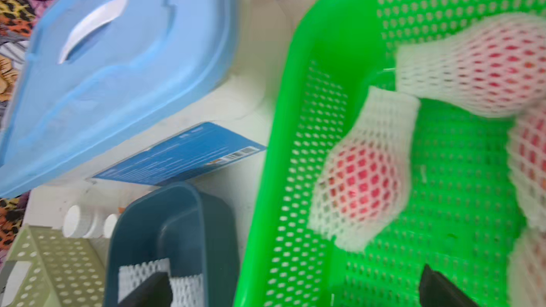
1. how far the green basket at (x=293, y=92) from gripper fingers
0.151 meters.
